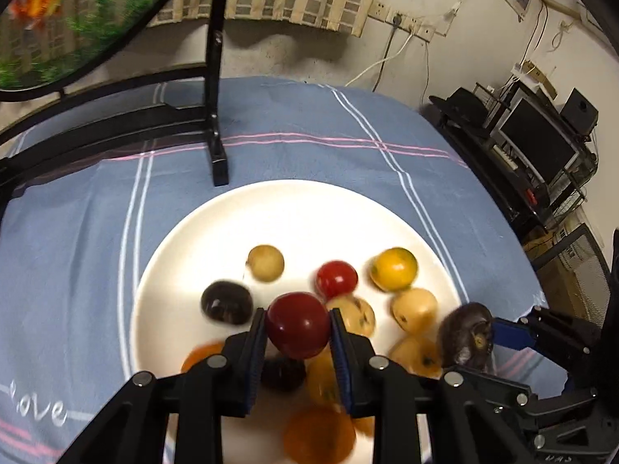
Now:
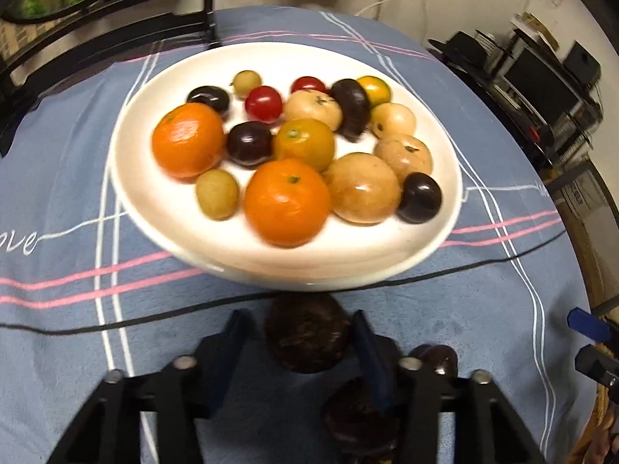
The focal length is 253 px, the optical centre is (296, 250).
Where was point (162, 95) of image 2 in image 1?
[170, 276]
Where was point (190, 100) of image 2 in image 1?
[207, 310]
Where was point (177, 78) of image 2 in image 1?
[184, 247]
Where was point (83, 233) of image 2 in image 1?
hidden
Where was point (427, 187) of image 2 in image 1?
hidden
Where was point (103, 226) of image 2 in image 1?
hidden
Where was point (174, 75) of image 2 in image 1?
[179, 244]
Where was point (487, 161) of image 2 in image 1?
[492, 301]
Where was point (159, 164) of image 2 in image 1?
hidden
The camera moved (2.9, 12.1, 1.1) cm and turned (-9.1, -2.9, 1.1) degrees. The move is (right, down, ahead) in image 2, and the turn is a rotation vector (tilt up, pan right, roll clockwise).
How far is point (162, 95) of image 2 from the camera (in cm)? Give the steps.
In image 1: (170, 276)
Lens distortion: too large to triangulate
Estimated depth ≈ 15.6 cm
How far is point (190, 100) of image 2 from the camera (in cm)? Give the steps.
In image 1: (207, 310)
Lens distortion: too large to triangulate
Estimated depth ≈ 14.6 cm
